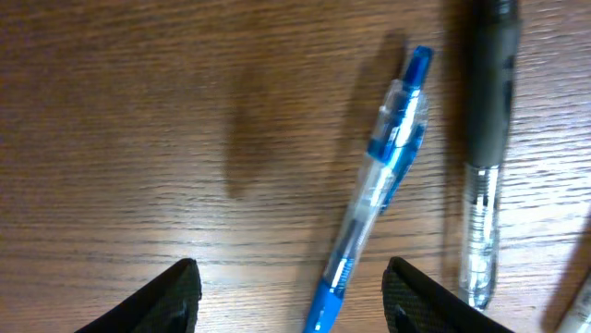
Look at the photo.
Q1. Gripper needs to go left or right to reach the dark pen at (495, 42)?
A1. Easy: right.

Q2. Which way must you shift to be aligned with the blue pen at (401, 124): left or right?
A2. Should be right.

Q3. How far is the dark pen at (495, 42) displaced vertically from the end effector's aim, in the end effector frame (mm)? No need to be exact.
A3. You need 67 millimetres up.

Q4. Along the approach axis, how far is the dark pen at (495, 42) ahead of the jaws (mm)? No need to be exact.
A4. 12 millimetres more.

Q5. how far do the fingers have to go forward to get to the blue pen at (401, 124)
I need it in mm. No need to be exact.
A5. Something like 15 millimetres.

